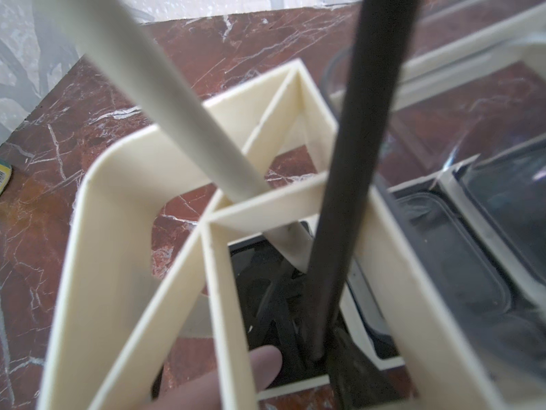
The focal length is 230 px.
* **the surface at 263,91 range from camera:** 7cm
* **the surface at 324,369 depth value:** 12cm
* **the surface at 432,165 depth value:** 17cm
